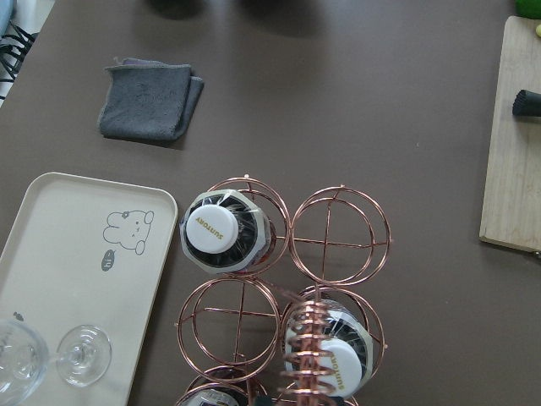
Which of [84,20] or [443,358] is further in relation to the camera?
[84,20]

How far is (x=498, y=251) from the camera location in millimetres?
470

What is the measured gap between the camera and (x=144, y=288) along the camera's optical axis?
1.631ft

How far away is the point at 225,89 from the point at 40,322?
0.399 m

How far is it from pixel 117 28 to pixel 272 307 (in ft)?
1.646

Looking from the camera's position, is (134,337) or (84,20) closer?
(134,337)

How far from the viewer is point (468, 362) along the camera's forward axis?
1.437ft

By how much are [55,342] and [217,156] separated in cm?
31.2

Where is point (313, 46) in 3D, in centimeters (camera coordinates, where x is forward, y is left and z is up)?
(58.3, -6.3, 23.5)

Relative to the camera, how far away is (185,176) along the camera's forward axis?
1.772ft

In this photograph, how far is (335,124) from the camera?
54.2 cm

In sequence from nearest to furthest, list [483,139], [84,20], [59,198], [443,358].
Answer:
[443,358] < [483,139] < [59,198] < [84,20]

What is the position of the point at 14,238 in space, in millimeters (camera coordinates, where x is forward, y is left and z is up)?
(531, 347, -44)

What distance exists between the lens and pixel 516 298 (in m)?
0.453

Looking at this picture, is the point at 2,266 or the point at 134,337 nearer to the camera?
the point at 134,337

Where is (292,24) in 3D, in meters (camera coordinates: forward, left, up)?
(0.599, -0.033, 0.276)

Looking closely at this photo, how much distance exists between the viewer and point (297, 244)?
49.7 cm

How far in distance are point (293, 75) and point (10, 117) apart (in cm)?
43.5

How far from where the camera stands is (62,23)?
0.645 m

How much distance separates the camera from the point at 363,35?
58.0 centimetres

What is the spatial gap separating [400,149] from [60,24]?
1.895 feet

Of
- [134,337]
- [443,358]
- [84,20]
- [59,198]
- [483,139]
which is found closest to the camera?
[443,358]

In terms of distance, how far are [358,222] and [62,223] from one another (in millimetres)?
396
